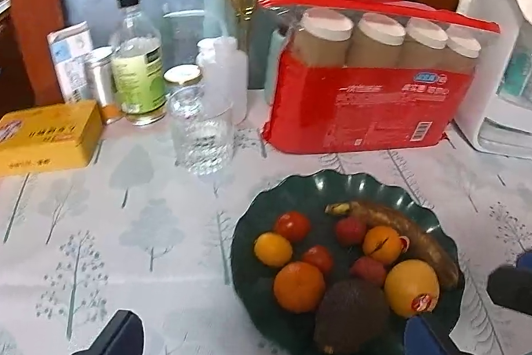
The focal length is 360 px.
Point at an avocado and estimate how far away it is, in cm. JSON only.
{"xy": [353, 311], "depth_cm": 27.1}
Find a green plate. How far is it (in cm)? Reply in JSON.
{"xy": [312, 194], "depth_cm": 41.1}
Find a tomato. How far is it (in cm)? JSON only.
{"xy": [292, 225], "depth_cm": 36.1}
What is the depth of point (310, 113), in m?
0.41
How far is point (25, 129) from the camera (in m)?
0.42
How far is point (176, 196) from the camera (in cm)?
41.8
